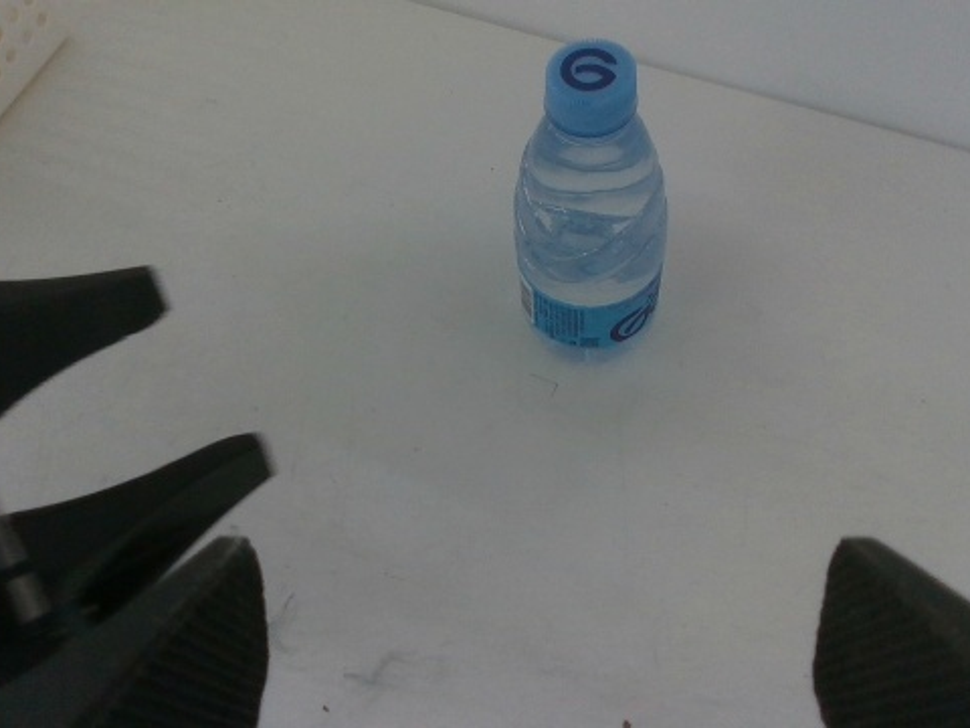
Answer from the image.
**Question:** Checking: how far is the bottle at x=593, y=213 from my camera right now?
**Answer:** around 14.0 in

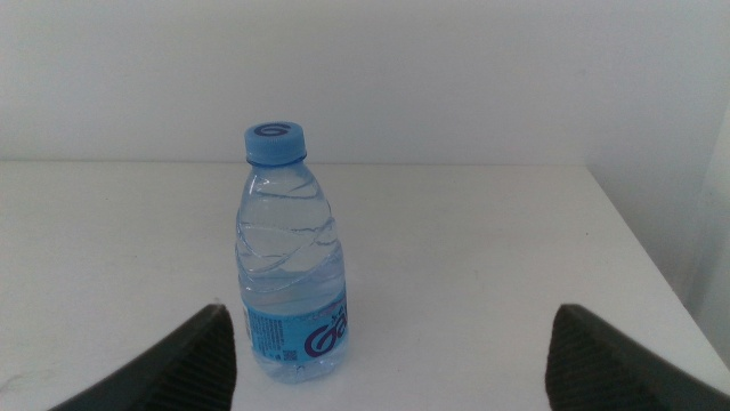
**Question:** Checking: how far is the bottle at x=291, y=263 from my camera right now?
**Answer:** around 11.3 in

